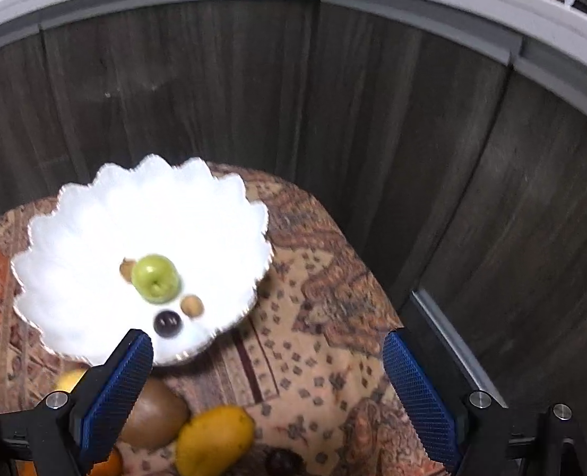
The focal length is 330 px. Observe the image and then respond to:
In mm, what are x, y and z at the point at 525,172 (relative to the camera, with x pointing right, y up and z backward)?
(219, 61, -247)

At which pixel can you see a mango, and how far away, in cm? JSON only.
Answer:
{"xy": [215, 443], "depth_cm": 20.5}

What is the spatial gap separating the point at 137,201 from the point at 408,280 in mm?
387

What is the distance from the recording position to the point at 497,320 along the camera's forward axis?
31.5 cm

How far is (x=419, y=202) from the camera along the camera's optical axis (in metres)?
0.393

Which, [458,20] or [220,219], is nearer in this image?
[458,20]

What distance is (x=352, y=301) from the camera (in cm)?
35.0

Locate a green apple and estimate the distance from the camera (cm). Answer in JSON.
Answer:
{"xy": [155, 278], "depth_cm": 29.4}

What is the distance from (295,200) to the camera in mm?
466

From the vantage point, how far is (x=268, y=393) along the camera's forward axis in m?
0.269

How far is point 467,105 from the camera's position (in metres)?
0.283

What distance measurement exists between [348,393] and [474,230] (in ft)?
0.718

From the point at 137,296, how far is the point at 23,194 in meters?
0.385

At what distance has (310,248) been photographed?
0.403 meters

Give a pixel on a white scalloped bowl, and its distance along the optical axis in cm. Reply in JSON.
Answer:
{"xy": [77, 237], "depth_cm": 33.8}

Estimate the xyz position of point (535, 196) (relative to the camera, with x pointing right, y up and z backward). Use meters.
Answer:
(0.227, 0.039, -0.243)

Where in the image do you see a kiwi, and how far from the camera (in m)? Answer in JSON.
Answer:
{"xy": [154, 414], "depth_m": 0.206}

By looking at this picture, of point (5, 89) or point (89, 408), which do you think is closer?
point (89, 408)

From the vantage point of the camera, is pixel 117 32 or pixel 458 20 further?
pixel 117 32

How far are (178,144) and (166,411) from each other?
47.2 centimetres

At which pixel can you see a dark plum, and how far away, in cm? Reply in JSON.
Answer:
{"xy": [167, 323], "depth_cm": 27.8}

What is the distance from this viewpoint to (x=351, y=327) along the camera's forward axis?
31.8cm
